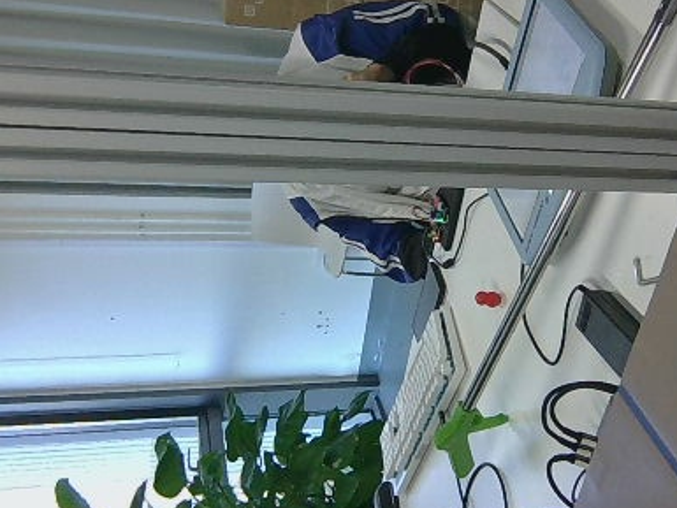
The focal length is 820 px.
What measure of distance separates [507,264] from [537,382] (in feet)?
0.551

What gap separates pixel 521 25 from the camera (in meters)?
1.001

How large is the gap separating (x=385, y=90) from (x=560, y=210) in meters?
0.412

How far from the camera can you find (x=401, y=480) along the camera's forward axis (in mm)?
1535

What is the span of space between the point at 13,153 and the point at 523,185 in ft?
1.039

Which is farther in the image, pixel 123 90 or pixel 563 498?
pixel 563 498

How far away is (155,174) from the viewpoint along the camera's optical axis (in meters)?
0.497

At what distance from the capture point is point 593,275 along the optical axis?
0.890 meters

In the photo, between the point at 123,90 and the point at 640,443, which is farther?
the point at 640,443

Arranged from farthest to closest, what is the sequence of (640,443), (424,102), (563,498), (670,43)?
(563,498) → (670,43) → (640,443) → (424,102)

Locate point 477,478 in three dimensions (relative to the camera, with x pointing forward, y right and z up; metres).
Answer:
(1.212, 0.207, -0.335)

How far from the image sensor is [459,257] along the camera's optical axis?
1.277m

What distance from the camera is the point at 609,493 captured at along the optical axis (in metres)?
0.731

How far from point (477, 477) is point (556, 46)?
64.6cm

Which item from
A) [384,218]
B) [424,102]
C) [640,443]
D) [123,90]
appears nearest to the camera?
[123,90]

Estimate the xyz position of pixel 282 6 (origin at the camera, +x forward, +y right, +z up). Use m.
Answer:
(2.902, -0.198, 0.878)

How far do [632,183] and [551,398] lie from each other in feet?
1.083

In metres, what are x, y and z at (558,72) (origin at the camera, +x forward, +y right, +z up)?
(0.905, 0.248, 0.204)

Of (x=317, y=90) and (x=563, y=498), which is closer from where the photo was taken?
(x=317, y=90)

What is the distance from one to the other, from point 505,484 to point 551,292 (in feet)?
0.977

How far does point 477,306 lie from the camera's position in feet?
3.971

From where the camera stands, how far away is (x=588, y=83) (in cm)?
84.3

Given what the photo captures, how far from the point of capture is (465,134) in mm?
519
